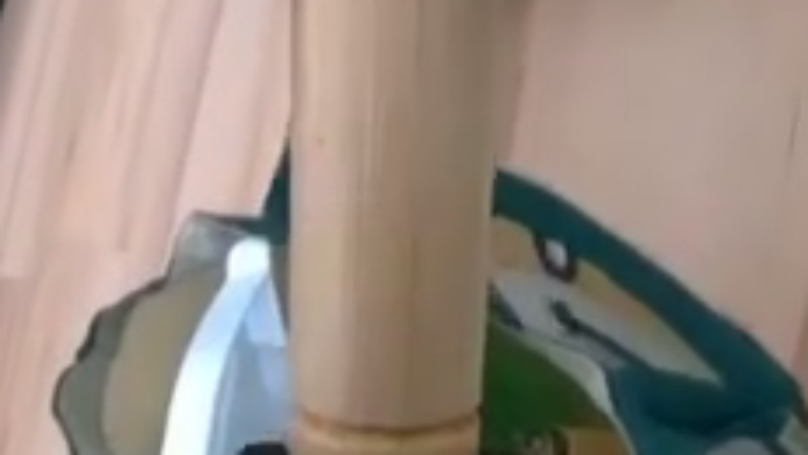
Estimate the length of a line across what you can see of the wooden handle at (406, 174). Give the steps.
Real size ≈ 1.6 cm
Endpoints: (295, 173), (491, 175)
Size in the image = √((491 − 295)² + (175 − 173)²) = 196 px
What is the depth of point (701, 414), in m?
0.250
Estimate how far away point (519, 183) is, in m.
0.279
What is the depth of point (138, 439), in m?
0.300
